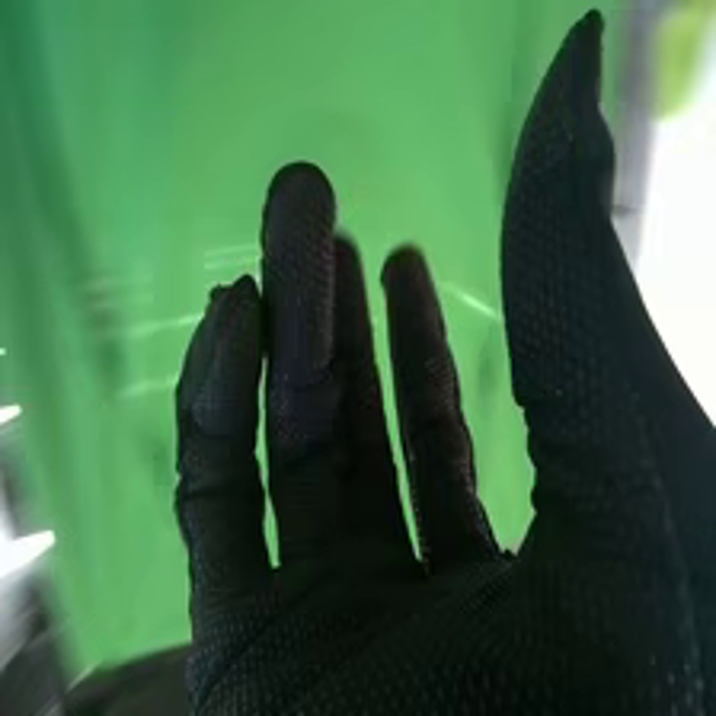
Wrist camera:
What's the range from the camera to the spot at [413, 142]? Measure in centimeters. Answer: Its depth is about 109.5 cm.
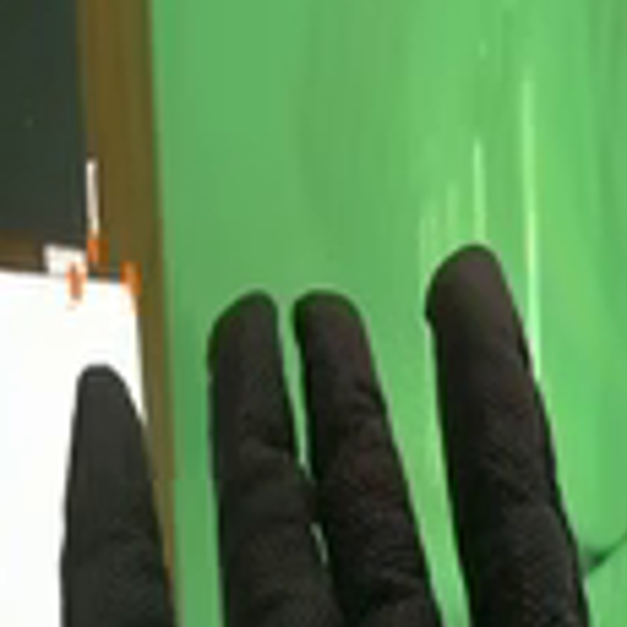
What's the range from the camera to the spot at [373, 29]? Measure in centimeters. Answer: Its depth is about 127.7 cm.
